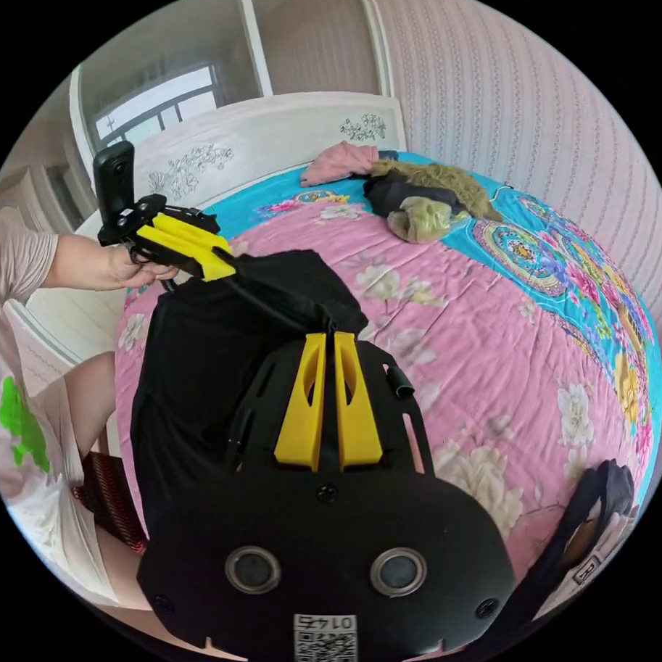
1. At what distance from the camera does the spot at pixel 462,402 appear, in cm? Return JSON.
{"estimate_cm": 26.8}
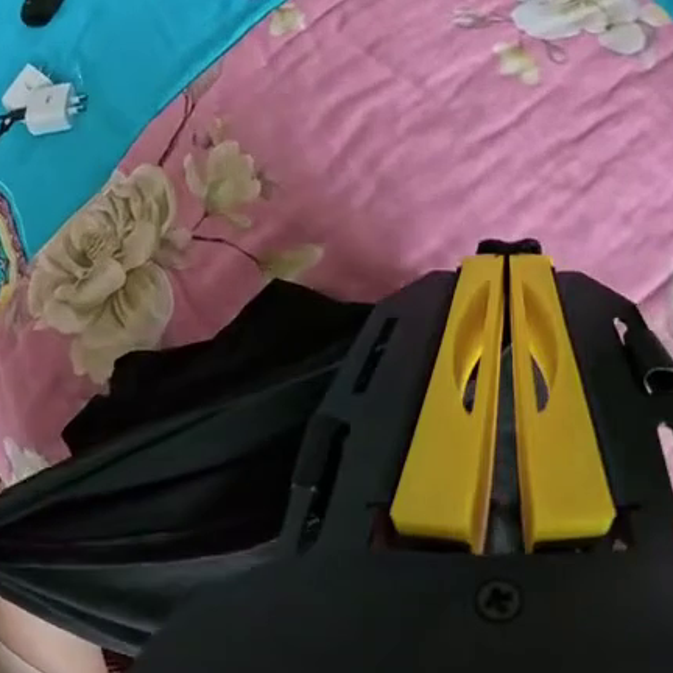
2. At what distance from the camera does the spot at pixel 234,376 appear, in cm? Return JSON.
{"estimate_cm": 37.2}
